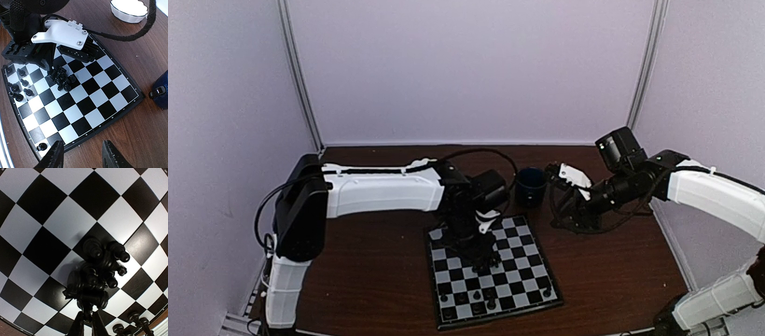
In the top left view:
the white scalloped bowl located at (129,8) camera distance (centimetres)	37
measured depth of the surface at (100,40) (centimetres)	33
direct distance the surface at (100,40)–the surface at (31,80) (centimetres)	22
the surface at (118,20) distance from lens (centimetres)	36
